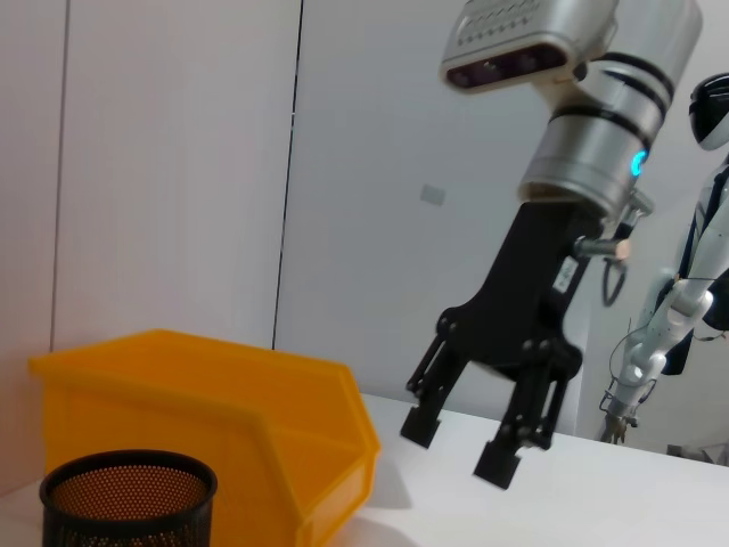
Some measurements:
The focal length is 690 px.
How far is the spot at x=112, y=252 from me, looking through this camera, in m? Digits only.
0.614
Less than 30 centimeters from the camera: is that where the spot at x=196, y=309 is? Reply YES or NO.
NO
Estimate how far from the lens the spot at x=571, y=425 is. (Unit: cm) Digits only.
83.9
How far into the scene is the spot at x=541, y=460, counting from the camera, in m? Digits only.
0.715
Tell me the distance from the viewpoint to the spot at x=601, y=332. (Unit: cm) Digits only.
231.3
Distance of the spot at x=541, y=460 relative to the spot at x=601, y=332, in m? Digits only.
1.716
